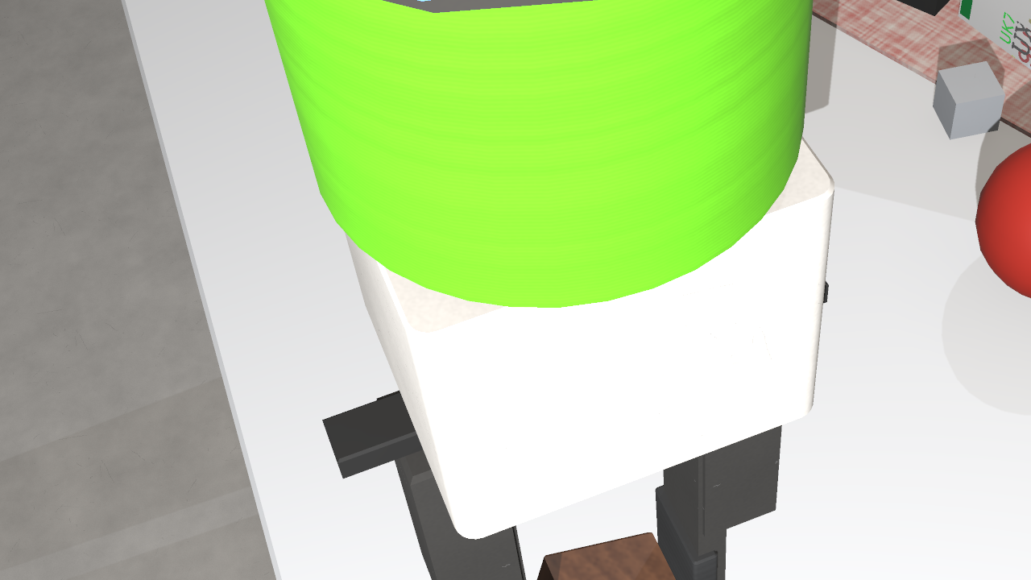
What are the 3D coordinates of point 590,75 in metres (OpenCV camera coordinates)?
(0.009, -0.024, 0.171)

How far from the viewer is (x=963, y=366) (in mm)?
551

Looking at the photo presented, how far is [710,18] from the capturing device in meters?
0.172

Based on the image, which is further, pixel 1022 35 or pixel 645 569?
pixel 1022 35

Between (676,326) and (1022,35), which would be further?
(1022,35)

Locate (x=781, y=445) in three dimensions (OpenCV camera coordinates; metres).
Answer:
(0.095, 0.056, 0.538)

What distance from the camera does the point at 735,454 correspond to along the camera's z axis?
298 mm

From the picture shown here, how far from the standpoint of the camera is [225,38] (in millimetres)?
709

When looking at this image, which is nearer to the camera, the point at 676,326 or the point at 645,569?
the point at 676,326

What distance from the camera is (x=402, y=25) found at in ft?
0.551

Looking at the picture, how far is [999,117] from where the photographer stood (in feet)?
2.016

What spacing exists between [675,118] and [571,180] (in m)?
0.015

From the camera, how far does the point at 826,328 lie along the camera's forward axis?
0.568 m

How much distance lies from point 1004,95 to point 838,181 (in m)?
0.074

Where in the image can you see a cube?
(968,100)

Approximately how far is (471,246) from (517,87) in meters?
0.030

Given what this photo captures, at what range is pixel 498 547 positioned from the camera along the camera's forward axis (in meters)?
0.291

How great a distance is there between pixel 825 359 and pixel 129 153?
1.288 m
